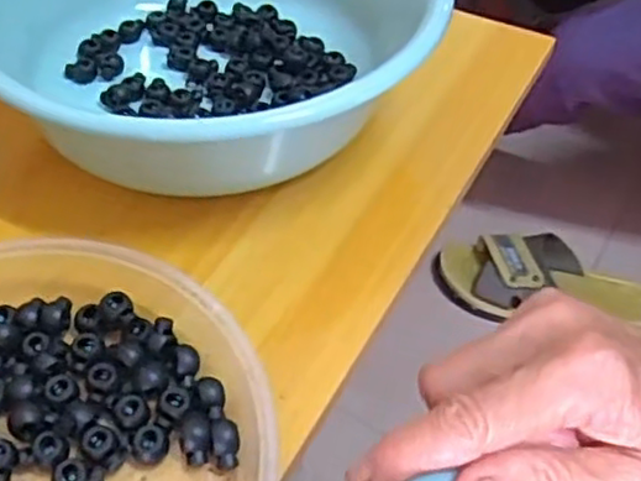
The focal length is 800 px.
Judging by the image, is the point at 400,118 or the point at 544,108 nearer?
the point at 400,118

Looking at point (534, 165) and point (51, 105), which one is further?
point (534, 165)

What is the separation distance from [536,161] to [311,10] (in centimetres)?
79.9

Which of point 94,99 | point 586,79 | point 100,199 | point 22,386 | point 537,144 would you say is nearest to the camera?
point 22,386

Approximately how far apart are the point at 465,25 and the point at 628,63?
0.384 m

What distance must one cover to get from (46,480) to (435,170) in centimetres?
31.7

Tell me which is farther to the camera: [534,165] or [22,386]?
[534,165]

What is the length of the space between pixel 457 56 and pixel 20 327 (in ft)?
1.269

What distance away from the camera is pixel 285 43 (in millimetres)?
584

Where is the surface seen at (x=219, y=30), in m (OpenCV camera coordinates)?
(-0.076, -0.158, 0.589)

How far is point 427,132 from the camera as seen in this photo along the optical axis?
57.2cm

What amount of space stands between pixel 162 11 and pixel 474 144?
254 mm

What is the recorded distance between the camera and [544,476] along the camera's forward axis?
253 mm

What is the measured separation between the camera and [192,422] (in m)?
0.370

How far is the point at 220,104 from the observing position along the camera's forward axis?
0.531 meters

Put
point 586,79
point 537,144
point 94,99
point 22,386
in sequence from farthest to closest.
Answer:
1. point 537,144
2. point 586,79
3. point 94,99
4. point 22,386

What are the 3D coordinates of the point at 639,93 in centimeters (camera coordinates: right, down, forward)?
(36.2, -17.1, 96.7)

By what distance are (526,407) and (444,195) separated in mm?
290

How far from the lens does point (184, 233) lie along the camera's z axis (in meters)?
0.471

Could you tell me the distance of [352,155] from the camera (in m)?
0.539

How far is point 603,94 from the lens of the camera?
97.9cm

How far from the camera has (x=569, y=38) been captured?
0.944 m

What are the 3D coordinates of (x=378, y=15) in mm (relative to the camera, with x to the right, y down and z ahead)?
(41, -161, 571)
